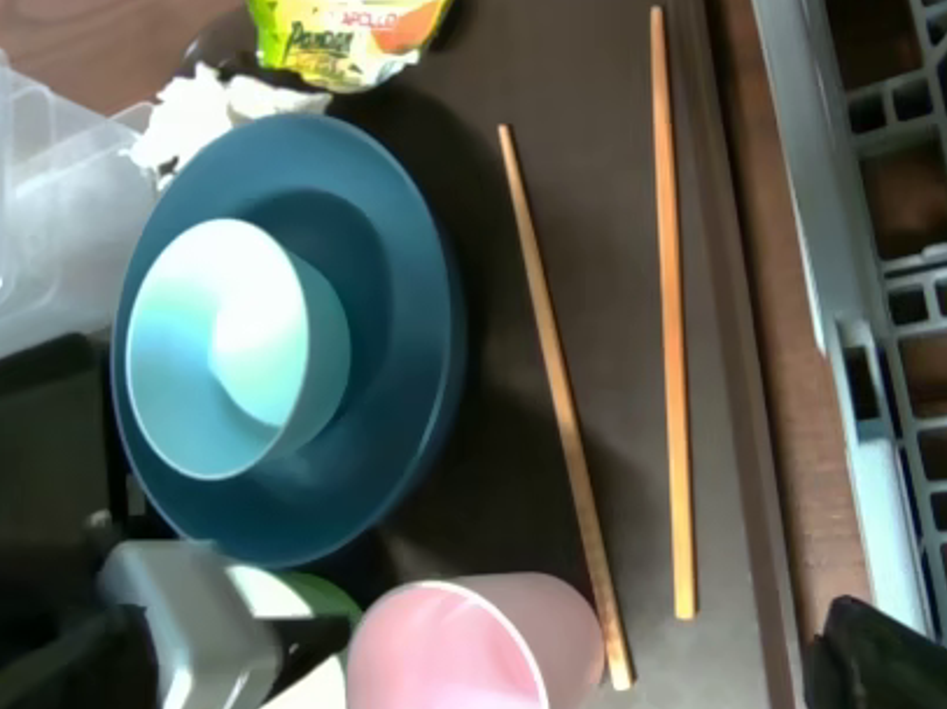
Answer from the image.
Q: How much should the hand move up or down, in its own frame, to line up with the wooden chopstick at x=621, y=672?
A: 15.1 cm down.
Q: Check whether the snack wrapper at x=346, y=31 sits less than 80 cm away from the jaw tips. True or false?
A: True.
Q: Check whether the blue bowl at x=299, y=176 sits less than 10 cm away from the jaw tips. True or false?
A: False.
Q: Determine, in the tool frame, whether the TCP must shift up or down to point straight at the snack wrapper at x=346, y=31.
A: Up.
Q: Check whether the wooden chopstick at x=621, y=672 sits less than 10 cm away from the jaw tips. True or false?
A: False.
